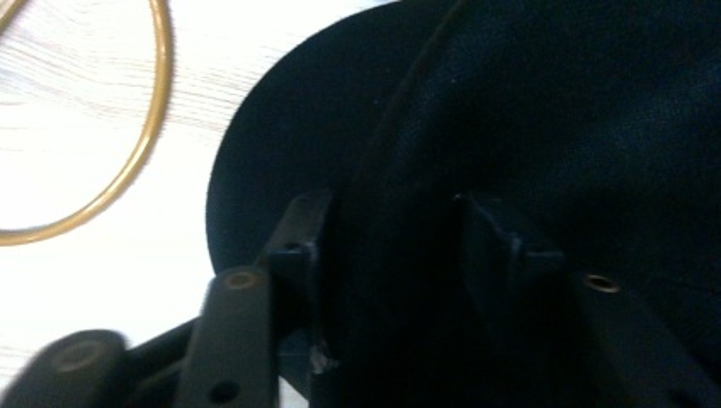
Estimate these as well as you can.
Which of the point at (191, 87) and the black hat at pixel (545, 128) is at the front, depth-wise?

the black hat at pixel (545, 128)

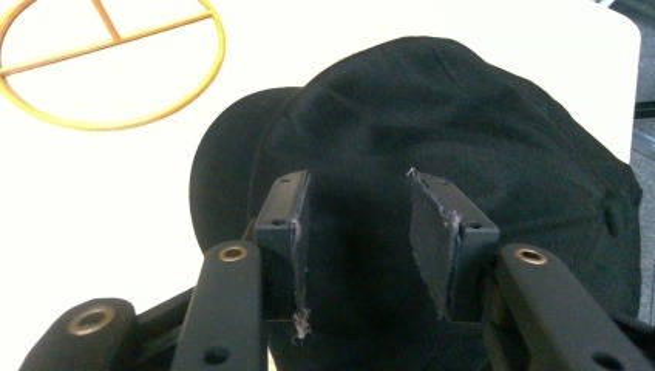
Which of the point at (20, 104) and the point at (258, 30) is at the front, depth-wise?

the point at (20, 104)

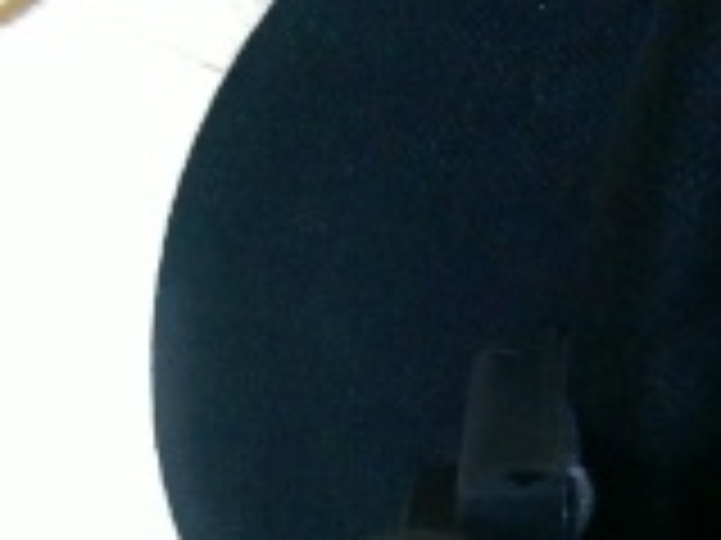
Which of the point at (124, 111) and the point at (677, 133) is at the front, depth-wise?

the point at (677, 133)

